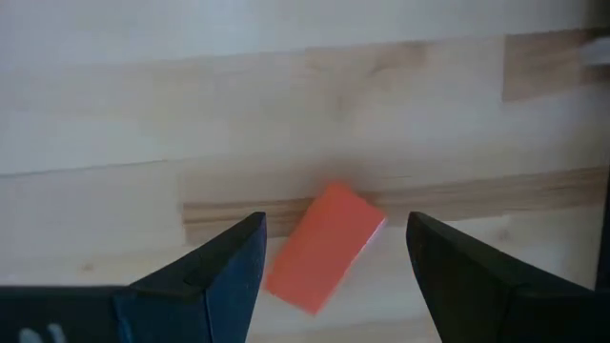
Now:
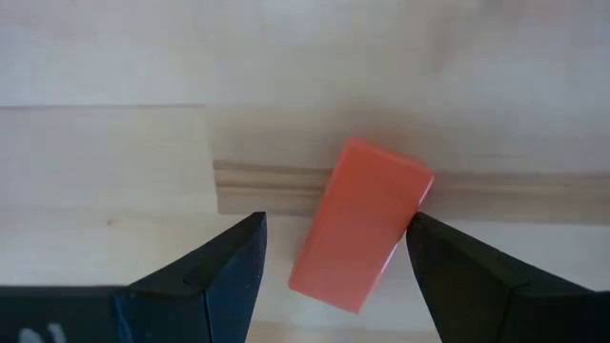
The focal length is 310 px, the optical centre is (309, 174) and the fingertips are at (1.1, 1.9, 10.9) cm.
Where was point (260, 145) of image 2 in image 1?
[222, 187]
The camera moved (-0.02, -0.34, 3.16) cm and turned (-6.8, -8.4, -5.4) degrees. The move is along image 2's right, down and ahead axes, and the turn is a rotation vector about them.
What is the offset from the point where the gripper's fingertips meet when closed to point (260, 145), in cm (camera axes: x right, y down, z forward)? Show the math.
Match in image 1: (222, 187)
Lens distortion: small, but the point shifts too little to triangulate reliably
Depth by eye: about 11.5 cm
Right of the camera = (x - centre x) * depth / focal length = (260 - 309) * 11.5 / 310 = -1.8 cm
Down from the camera = (y - centre y) * depth / focal length = (145 - 174) * 11.5 / 310 = -1.1 cm
Offset = (right, down, depth) - fingertips = (-1.8, -1.1, 11.5) - (1.1, 1.9, 10.9) = (-2.9, -3.0, 0.6) cm
If I closed now, would that point be between the fingertips? no
